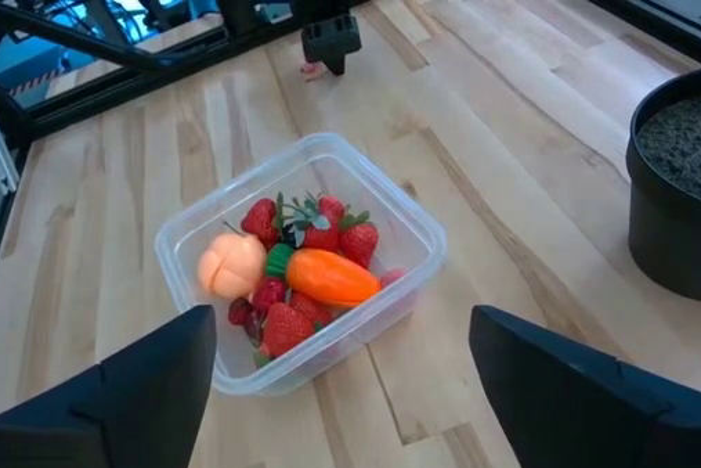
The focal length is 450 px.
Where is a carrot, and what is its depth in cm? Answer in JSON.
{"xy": [320, 274], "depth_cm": 32.0}
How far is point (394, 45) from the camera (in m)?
0.55
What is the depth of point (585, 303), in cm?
29.1
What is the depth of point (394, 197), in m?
0.30
